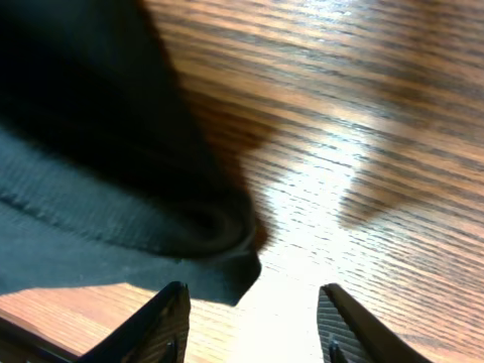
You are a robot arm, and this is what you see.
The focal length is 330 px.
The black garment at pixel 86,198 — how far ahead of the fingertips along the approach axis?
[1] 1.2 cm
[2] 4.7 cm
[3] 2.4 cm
3
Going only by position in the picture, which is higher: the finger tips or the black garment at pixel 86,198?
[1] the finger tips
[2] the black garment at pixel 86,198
2
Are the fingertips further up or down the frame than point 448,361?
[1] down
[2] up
2
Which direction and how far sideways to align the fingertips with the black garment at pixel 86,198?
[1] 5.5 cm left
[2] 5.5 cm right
1
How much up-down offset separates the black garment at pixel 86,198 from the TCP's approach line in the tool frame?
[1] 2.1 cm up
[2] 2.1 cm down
1
